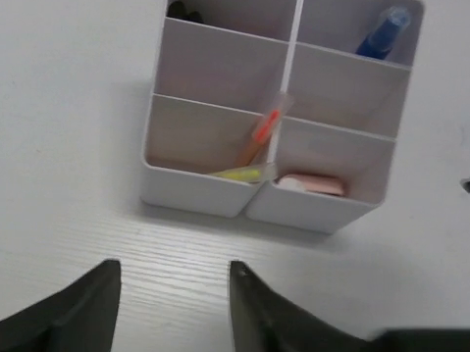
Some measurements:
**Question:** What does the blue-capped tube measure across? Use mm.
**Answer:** 19 millimetres

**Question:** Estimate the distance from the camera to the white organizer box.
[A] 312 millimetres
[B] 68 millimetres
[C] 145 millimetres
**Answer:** [A] 312 millimetres

